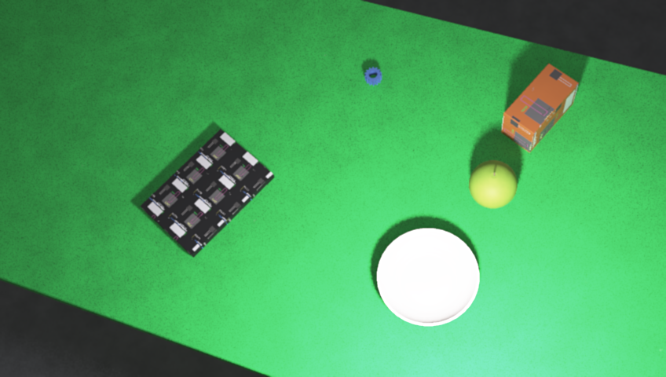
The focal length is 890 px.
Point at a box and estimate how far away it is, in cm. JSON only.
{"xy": [539, 107], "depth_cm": 149.8}
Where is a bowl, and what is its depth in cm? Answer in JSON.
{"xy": [428, 276], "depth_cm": 148.1}
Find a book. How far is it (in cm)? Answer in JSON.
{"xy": [207, 192], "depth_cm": 157.7}
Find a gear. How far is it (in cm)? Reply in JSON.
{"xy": [371, 73], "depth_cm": 164.2}
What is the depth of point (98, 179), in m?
1.630
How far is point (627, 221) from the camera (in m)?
1.483
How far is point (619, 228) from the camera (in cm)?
148.0
